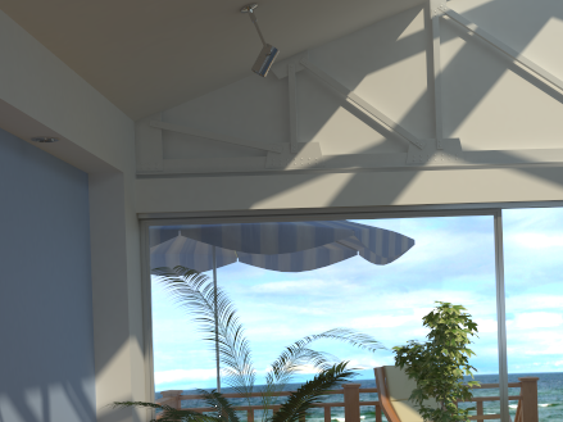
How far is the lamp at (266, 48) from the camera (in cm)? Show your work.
Edges: (251, 2), (265, 76)
Actual span ≈ 37.0 cm
Apparent span = √((265 - 251)² + (76 - 2)²) = 75 px
Focal length ≈ 1140 px
Distance = focal length · actual span / apparent span = 1140 · 37.0 / 75 = 562.4 cm
